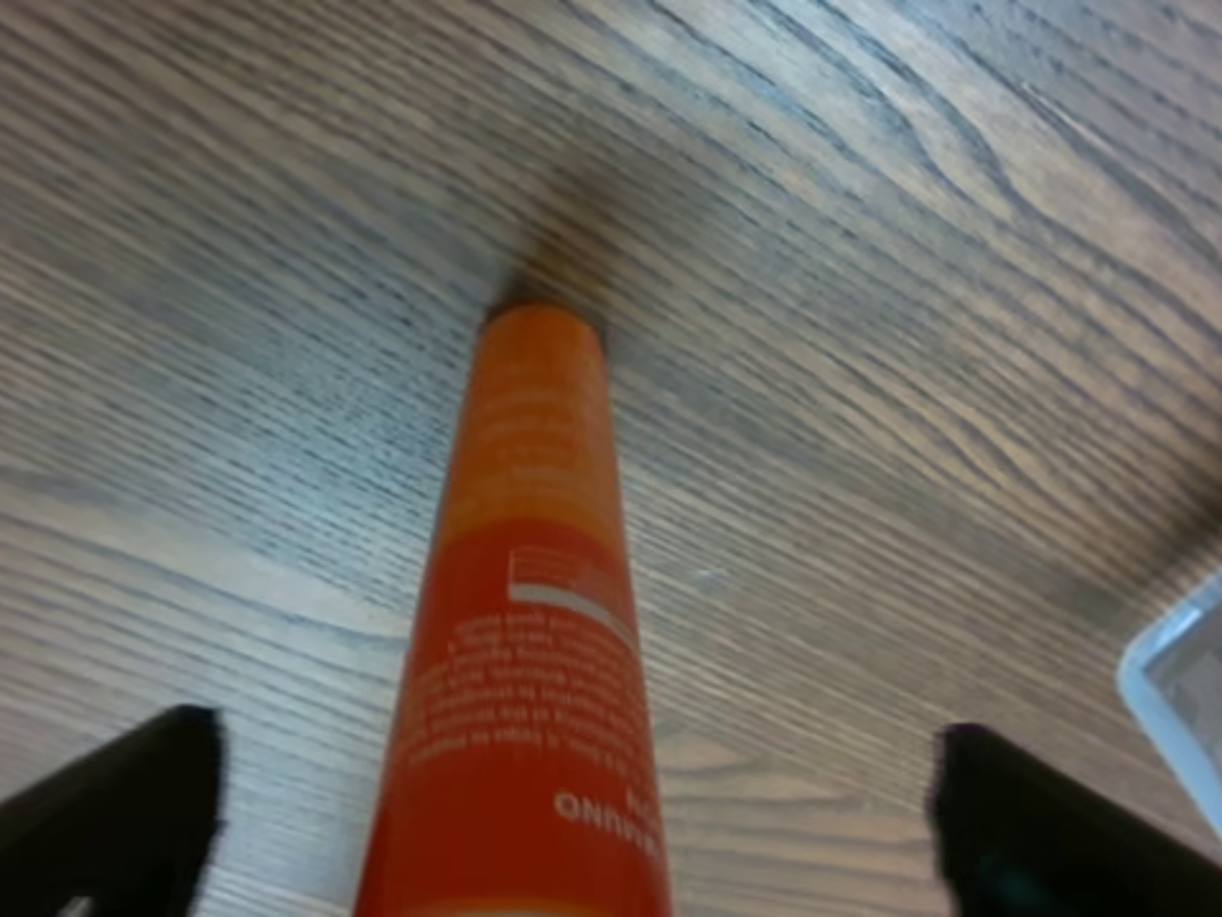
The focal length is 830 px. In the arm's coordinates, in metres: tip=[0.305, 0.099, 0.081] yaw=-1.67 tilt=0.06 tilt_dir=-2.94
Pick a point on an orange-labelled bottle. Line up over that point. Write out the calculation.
Orange-labelled bottle: pixel (518, 826)
Going straight down, the gripper lands at: (565, 414)
Error right in the picture ~ -0.004 m
Error up in the picture ~ 0.021 m (measured parallel to the ground, though from here the point appears below the landing spot)
Picture right, in the arm's axes = (cos(yaw), sin(yaw)) = (cos(-1.67), sin(-1.67)) = (-0.099, -0.995)
Picture up, in the arm's axes = (-sin(yaw), cos(yaw)) = (0.995, -0.099)
Move = error right * picture right + error up * picture up = -0.004 * (-0.099, -0.995) + 0.021 * (0.995, -0.099) = (0.021, 0.002) m
New position = tip + move = (0.305, 0.099) + (0.021, 0.002) = (0.326, 0.101) m
Length of the move = sqrt(0.021**2 + 0.002**2) = 0.021 m
Lined up before the move (within 0.02 m)? 0.021 >= 0.02, so no
